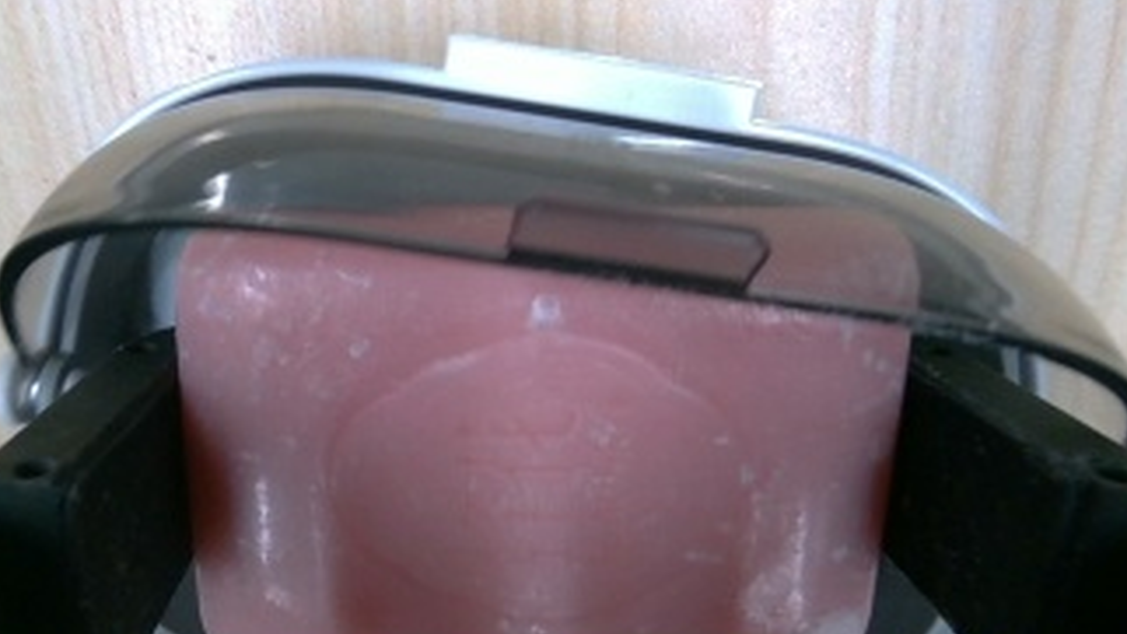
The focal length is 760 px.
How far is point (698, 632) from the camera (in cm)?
7.6
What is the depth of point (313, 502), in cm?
7.3
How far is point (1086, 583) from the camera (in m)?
0.061
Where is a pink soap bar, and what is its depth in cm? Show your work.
Position in the image: (540, 467)
Edges: (189, 452), (885, 458)
Size in the image = √((885 - 189)² + (458 - 452)²) = 696 px
Physical size ≈ 6.8 cm
Depth = focal length × physical size / size in the image = 760 × 6.8 / 696 = 7.4 cm
